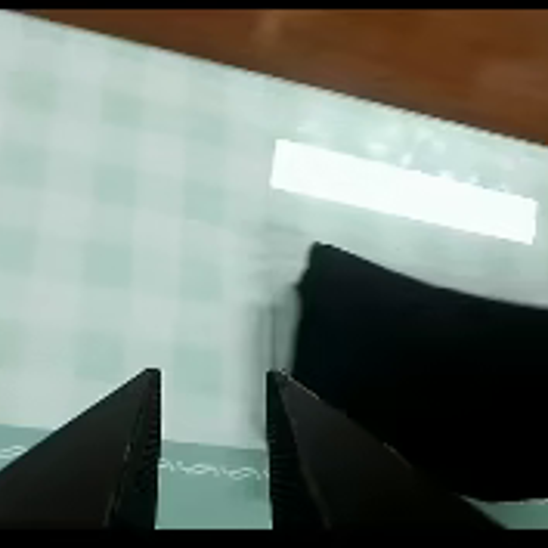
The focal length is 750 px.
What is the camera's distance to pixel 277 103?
2.352 feet

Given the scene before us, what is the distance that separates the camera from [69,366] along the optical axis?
0.54 m

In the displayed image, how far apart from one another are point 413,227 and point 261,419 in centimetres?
25.1

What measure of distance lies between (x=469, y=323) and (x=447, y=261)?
6.5cm

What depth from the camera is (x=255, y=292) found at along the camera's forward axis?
0.62 meters

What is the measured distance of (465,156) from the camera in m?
0.79

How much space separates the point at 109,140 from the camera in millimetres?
628

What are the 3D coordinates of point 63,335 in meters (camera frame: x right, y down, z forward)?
(-0.156, 0.046, 0.544)

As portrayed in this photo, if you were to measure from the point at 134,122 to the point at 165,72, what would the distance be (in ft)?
0.22

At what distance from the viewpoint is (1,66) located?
2.031 feet

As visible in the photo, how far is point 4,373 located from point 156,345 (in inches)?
4.51

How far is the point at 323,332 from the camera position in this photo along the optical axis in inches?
24.75

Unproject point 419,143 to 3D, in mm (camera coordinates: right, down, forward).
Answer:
(147, -132, 767)

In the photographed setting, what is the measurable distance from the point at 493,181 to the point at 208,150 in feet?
1.01

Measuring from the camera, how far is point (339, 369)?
619 mm

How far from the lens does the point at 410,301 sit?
672mm

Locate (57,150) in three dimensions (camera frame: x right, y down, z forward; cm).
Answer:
(-17.9, -10.2, 60.5)

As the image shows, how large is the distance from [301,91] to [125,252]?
263 mm
